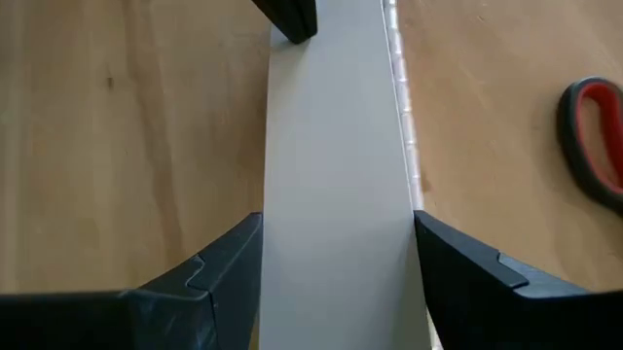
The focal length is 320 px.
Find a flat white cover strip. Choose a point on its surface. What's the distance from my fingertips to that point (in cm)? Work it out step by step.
Where the fingertips would meet: at (341, 229), depth ≈ 10.9 cm
Flat white cover strip: at (336, 165), depth ≈ 10.6 cm
Ahead = object depth - fingertip depth = 10.6 - 10.9 = -0.3 cm
Right of the fingertips ≈ -0.2 cm
Down from the fingertips ≈ -2.2 cm
Total distance = √(ahead² + right² + down²) = √((-0.3)² + (-0.2)² + (-2.2)²) = 2.2 cm
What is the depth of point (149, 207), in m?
0.169
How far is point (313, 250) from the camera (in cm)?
9.8
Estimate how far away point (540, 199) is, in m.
0.159
